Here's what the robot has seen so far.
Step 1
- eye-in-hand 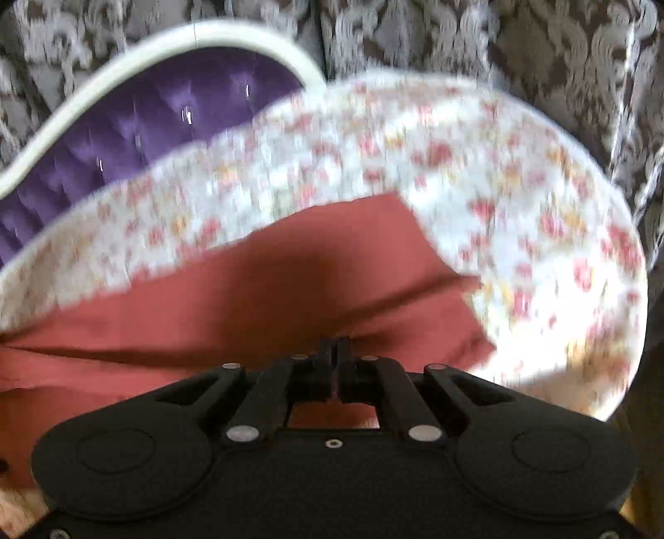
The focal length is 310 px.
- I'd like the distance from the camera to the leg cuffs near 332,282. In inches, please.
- Around 8.6 in.
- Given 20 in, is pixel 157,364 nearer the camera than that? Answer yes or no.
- Yes.
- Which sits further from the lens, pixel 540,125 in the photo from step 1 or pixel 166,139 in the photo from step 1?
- Pixel 166,139 in the photo from step 1.
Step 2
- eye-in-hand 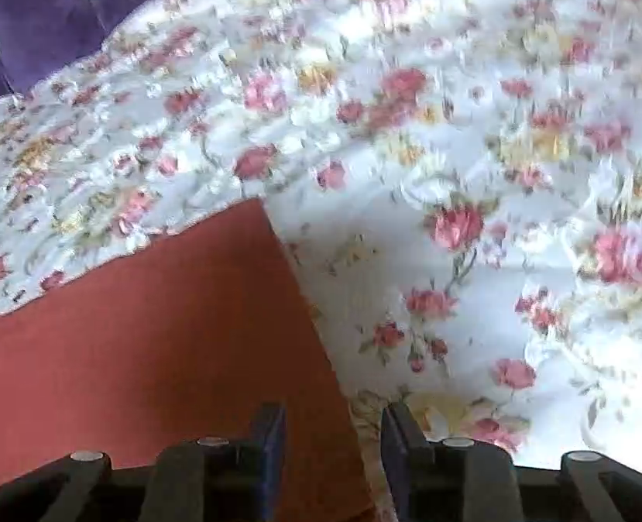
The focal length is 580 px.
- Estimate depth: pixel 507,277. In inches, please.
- Around 8.2 in.
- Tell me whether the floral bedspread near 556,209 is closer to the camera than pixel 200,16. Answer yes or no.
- Yes.
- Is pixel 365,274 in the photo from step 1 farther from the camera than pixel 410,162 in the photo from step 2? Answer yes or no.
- No.
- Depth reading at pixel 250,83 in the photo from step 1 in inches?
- Around 16.9 in.
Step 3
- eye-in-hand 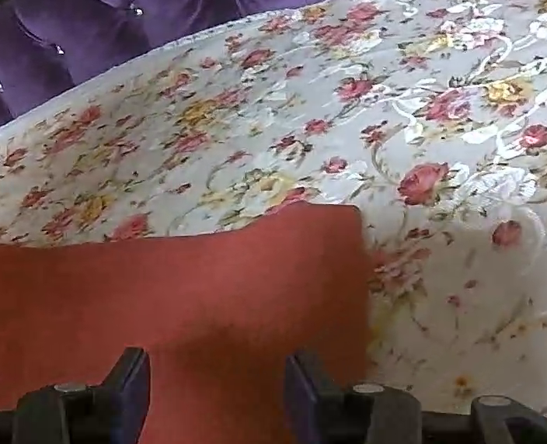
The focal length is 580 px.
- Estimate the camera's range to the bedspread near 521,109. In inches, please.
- Around 9.9 in.
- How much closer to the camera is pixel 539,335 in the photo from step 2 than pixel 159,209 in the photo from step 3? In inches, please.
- 5.1 in.
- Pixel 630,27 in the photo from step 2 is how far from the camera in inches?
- Around 11.2 in.
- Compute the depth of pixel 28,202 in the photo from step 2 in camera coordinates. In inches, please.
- Around 12.8 in.
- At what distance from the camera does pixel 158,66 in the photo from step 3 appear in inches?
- Around 18.9 in.
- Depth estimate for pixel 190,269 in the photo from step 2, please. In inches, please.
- Around 9.1 in.
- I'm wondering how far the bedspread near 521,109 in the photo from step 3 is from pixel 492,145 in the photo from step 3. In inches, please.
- Around 1.1 in.
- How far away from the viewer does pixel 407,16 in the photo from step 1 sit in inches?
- Around 17.5 in.
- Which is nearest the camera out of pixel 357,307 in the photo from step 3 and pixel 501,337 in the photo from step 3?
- Pixel 501,337 in the photo from step 3.
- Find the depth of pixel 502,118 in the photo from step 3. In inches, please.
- Around 10.0 in.
